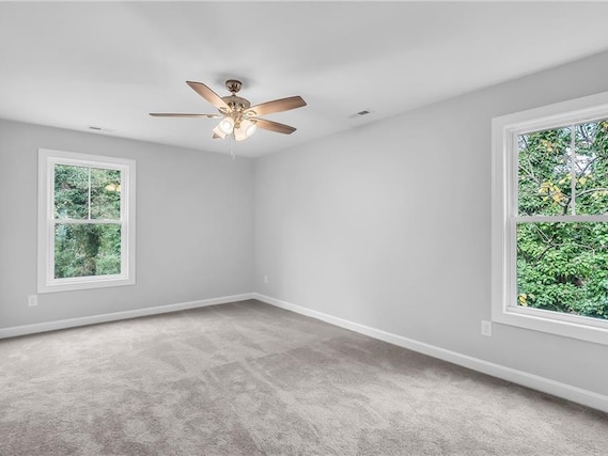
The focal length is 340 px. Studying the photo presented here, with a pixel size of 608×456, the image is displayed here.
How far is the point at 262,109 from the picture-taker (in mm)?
2680

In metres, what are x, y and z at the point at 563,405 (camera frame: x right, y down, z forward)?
(1.83, 1.25, 2.42)

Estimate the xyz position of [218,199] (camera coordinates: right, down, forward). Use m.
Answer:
(-1.38, -0.47, 5.55)

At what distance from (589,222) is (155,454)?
129 inches

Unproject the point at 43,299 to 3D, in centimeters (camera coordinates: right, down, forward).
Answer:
(-310, 85, 411)

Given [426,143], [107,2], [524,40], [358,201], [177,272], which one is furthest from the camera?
[177,272]

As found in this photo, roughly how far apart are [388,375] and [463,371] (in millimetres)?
678

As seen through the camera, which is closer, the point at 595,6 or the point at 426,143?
the point at 595,6

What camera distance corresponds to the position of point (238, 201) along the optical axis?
5794mm

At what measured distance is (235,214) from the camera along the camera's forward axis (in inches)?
226

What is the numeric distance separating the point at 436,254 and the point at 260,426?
2.21 metres

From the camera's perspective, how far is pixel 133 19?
204cm

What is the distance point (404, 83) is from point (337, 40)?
0.92 m

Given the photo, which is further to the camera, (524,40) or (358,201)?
(358,201)

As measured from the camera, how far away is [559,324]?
2.57m

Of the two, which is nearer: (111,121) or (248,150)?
(111,121)

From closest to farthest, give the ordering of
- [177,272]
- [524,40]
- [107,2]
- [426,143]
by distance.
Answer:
[107,2], [524,40], [426,143], [177,272]

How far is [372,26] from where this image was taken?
211 cm

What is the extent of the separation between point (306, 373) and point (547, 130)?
2.83 m

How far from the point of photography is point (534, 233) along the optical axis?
2833mm

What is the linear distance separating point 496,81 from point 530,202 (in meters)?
1.04

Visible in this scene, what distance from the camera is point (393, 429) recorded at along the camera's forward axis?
214 centimetres

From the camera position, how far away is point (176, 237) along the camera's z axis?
5.14 m
